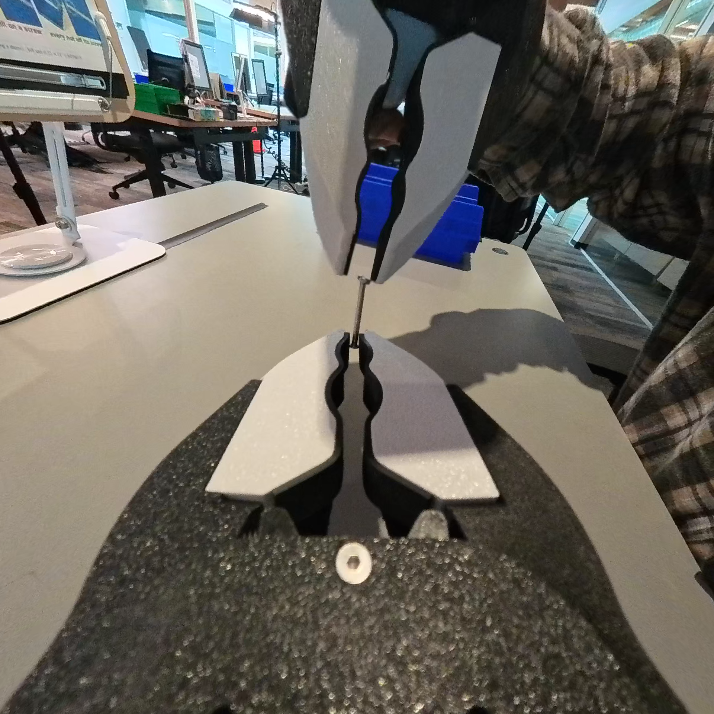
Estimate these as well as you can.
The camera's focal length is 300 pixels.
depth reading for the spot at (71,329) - 27.7 cm
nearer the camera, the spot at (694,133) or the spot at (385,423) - the spot at (385,423)
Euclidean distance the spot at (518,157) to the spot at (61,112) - 42.9 cm
